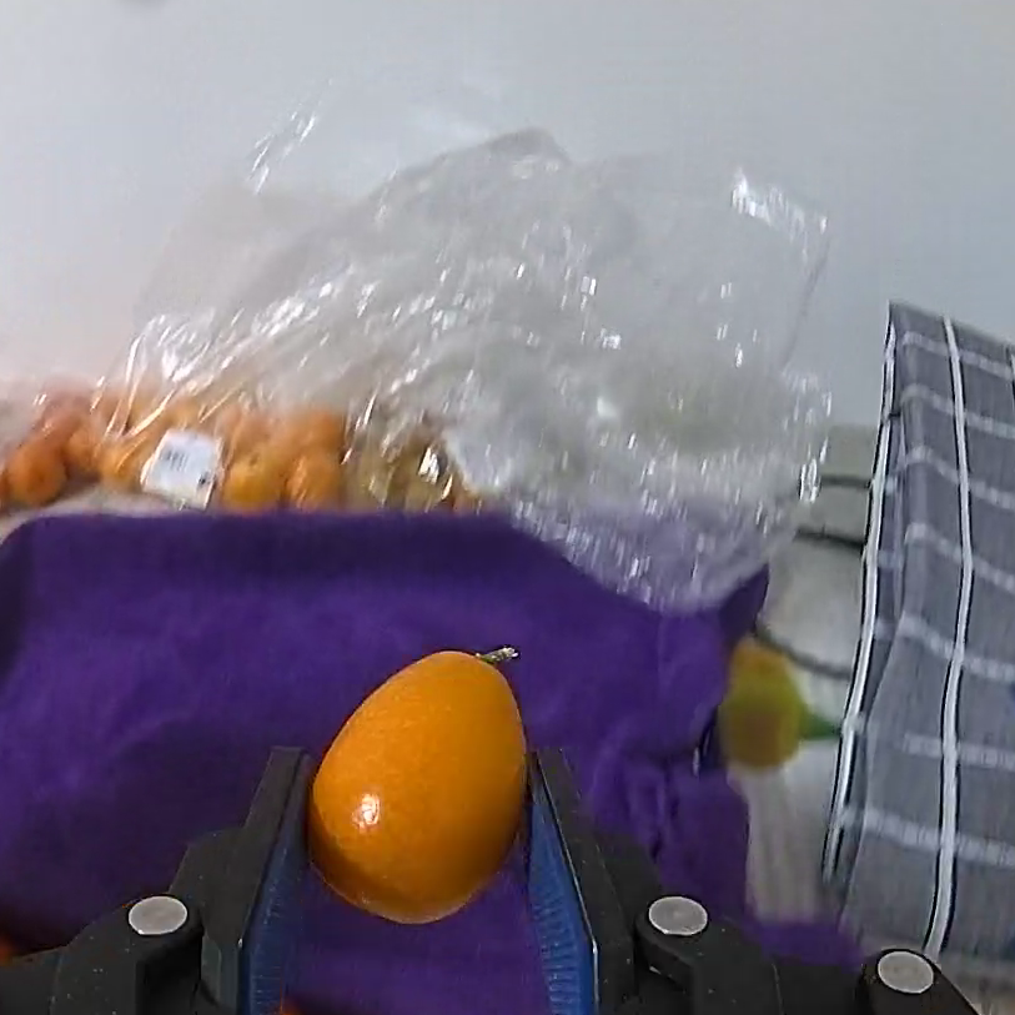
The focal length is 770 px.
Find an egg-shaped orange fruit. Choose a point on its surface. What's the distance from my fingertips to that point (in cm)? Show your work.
Where the fingertips would meet: at (423, 786), depth ~ 12.9 cm
Egg-shaped orange fruit: at (418, 793), depth ~ 9.8 cm
Forward = object depth - fingertip depth = 9.8 - 12.9 = -3.1 cm
Right of the fingertips ~ -0.1 cm
Down from the fingertips ~ -0.8 cm
Straight-line distance = sqrt(forward**2 + right**2 + down**2) = sqrt((-3.1)**2 + (-0.1)**2 + (-0.8)**2) = 3.2 cm
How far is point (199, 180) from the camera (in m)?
0.42
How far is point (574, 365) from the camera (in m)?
0.34
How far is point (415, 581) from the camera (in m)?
0.34
